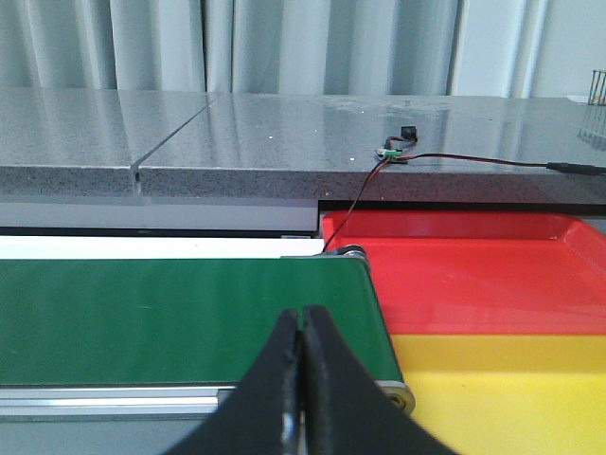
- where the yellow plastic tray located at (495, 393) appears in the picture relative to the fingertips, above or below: below
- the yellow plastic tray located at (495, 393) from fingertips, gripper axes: right by 14.3 cm, down by 17.9 cm and forward by 19.0 cm
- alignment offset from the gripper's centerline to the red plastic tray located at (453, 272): right by 16.4 cm and down by 17.0 cm
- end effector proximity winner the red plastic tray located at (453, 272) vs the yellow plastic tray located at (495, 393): the yellow plastic tray
